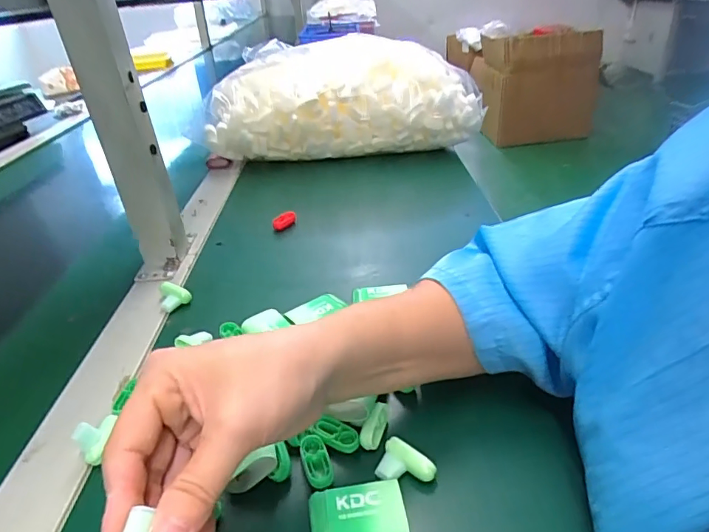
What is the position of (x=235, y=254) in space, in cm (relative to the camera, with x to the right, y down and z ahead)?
(-13.2, -1.3, 51.8)

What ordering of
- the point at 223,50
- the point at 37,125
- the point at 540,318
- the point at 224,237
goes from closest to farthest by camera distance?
the point at 540,318
the point at 224,237
the point at 37,125
the point at 223,50

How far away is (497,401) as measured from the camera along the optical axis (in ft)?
1.052

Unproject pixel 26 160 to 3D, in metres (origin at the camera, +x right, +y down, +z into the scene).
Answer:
(-0.691, -0.222, 0.983)

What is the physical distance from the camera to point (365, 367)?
25.3 cm

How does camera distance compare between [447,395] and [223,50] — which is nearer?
[447,395]

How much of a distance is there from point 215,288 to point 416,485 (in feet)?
0.903

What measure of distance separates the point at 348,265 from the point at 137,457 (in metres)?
0.328

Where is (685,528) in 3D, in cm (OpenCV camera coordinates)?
(13.2, 10.5, 18.6)

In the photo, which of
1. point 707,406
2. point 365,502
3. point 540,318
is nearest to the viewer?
point 707,406

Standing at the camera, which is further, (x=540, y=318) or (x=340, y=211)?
(x=340, y=211)

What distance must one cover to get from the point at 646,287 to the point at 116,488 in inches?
9.64

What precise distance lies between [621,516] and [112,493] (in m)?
0.214

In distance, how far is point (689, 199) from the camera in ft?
0.672

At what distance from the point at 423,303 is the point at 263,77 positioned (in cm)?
53.3

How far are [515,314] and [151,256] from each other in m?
0.371

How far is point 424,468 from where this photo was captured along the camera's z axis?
274 millimetres

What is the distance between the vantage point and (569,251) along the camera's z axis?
28.3 cm

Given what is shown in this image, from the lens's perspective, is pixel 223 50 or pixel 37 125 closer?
pixel 37 125

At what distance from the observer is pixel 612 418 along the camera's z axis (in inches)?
8.77

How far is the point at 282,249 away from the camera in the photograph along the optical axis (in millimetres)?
529

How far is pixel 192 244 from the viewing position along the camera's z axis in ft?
1.750

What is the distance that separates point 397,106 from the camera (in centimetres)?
68.2
